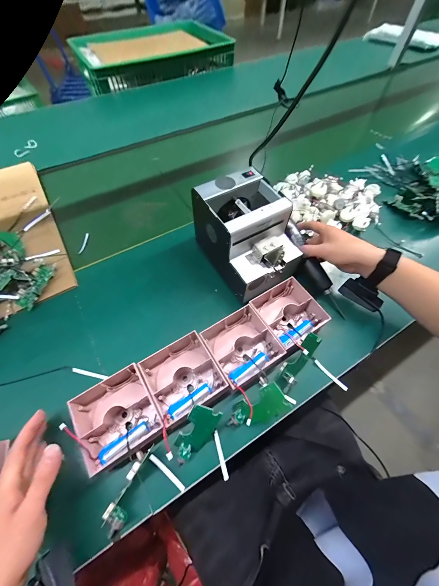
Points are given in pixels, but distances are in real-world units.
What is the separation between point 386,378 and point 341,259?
0.940 meters

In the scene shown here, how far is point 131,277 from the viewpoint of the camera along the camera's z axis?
0.488 m

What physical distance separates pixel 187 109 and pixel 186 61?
348 millimetres

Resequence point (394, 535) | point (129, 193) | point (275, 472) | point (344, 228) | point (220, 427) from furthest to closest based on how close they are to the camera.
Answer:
point (129, 193) > point (344, 228) > point (275, 472) > point (220, 427) > point (394, 535)

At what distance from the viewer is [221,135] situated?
805 millimetres

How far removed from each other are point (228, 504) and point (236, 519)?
0.93 inches

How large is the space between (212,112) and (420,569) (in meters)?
1.090

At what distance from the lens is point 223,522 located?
384 millimetres

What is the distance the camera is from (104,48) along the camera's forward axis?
106.8cm

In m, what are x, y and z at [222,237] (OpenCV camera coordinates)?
(0.005, -0.089, 0.378)

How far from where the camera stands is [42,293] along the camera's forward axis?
44.8 centimetres

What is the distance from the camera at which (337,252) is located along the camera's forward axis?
1.343ft

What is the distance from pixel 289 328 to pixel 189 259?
0.802 feet

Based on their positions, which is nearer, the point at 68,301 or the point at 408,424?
the point at 68,301

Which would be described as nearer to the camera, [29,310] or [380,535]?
[380,535]

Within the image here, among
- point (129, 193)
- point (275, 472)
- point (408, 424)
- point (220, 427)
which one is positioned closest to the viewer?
point (220, 427)

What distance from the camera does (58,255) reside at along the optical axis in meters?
0.499

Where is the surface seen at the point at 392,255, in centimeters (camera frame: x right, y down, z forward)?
(27.1, -5.9, 36.7)

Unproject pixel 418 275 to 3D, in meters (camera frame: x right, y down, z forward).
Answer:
(0.302, -0.027, 0.357)

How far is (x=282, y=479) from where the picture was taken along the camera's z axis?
43.2 cm

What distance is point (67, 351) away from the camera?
0.412 metres

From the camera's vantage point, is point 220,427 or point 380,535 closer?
point 380,535

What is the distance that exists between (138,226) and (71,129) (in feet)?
1.480
